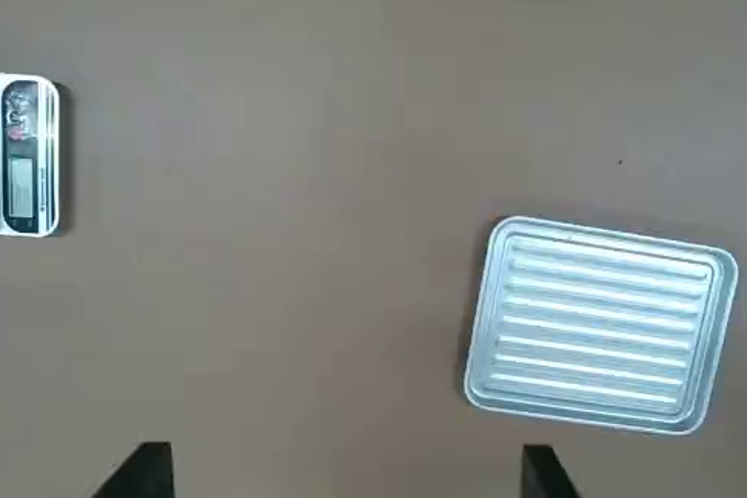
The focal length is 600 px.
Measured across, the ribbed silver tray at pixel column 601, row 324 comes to 25.5 centimetres.
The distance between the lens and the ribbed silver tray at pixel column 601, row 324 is 61.0 centimetres.
